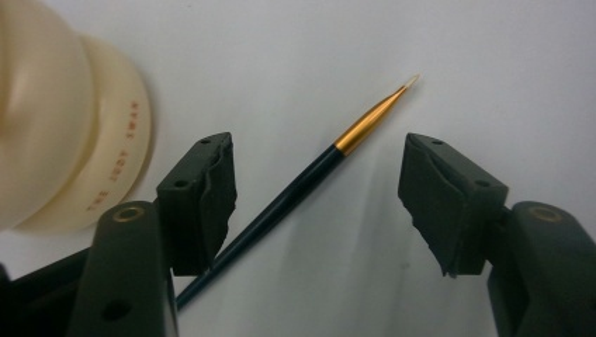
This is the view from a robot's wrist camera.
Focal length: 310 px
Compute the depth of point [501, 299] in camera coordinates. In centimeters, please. 6.8 cm
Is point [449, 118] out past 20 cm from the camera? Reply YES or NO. NO
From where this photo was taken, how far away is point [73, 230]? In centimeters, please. 14.6 cm
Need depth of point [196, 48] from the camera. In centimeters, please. 15.7 cm
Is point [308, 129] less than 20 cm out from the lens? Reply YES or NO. YES
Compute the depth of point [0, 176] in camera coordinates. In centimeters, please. 10.0 cm
